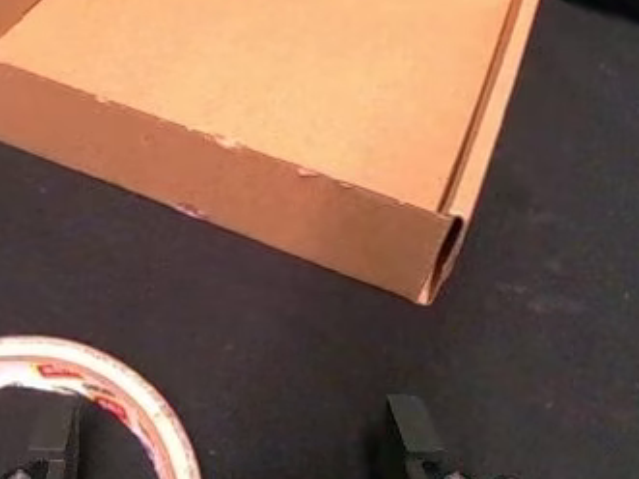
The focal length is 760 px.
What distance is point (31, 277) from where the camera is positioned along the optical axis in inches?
8.71

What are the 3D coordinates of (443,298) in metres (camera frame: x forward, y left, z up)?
(0.240, -0.037, -0.018)

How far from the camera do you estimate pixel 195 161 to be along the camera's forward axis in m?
0.23

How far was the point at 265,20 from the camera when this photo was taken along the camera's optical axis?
323 mm

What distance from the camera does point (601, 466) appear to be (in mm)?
212

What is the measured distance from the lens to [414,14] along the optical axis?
341 mm

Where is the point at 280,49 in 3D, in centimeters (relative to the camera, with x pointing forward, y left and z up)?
(31.0, 1.6, 7.8)

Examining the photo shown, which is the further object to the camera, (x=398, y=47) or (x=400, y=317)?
(x=398, y=47)

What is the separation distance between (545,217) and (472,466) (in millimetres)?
99

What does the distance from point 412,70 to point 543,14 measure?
0.08m

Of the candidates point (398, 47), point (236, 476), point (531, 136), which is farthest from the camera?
point (398, 47)

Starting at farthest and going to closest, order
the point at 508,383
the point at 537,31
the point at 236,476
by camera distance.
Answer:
the point at 537,31
the point at 508,383
the point at 236,476

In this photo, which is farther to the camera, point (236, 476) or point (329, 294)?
point (329, 294)

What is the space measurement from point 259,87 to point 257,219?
0.08m

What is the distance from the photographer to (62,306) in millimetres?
216

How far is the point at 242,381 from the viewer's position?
21.1cm

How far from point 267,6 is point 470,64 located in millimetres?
90

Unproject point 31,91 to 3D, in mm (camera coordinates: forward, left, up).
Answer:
(231, 92, 47)

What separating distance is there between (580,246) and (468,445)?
87 millimetres

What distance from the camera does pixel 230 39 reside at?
311mm

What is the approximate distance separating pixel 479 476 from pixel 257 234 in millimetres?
93

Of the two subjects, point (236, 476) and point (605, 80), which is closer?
point (236, 476)

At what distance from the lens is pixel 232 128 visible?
0.28 m
